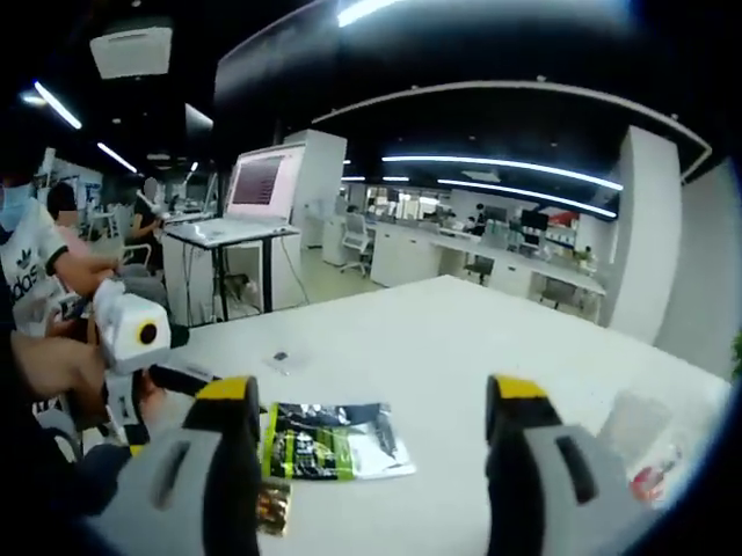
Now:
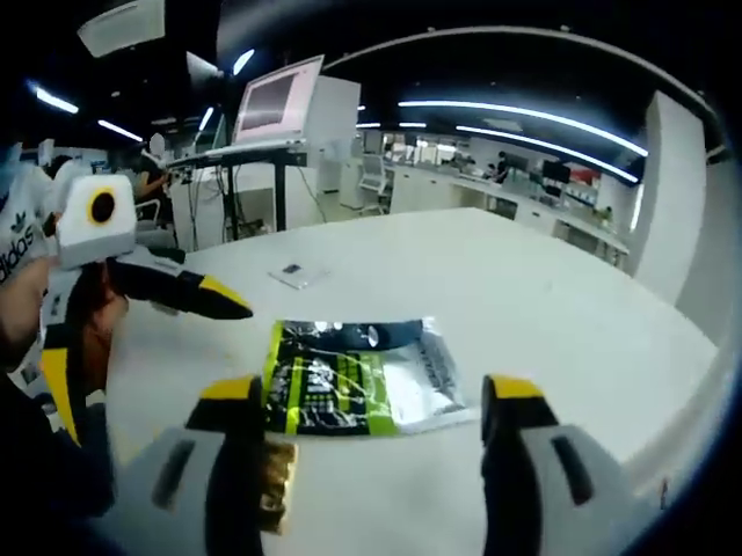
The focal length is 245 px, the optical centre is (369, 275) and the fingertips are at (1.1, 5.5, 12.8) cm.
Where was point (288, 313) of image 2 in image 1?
[279, 396]
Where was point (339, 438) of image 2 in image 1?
[320, 482]
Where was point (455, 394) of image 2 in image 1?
[397, 456]
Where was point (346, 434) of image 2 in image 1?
[324, 480]
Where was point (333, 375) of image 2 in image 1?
[314, 442]
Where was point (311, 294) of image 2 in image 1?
[297, 380]
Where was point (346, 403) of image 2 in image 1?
[323, 461]
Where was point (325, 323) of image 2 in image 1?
[308, 405]
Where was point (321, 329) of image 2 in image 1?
[305, 410]
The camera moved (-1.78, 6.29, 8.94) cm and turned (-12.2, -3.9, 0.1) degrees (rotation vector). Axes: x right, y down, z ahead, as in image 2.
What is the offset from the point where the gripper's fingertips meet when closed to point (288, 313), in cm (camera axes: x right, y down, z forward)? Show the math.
Match in image 1: (279, 396)
Lens distortion: too large to triangulate
Depth ≈ 25.0 cm
Right of the camera ≈ -8.7 cm
Down from the camera ≈ 4.0 cm
Offset = (right, down, depth) - fingertips = (-8.7, 4.0, 25.0) - (1.1, 5.5, 12.8) = (-9.8, -1.5, 12.2) cm
Between the fingers? no
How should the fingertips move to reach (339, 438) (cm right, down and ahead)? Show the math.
Match in image 1: (320, 482)
Lens distortion: too large to triangulate
Depth ≈ 13.7 cm
Right of the camera ≈ -2.0 cm
Down from the camera ≈ 11.0 cm
Offset = (right, down, depth) - fingertips = (-2.0, 11.0, 13.7) - (1.1, 5.5, 12.8) = (-3.1, 5.5, 0.9) cm
Between the fingers? no
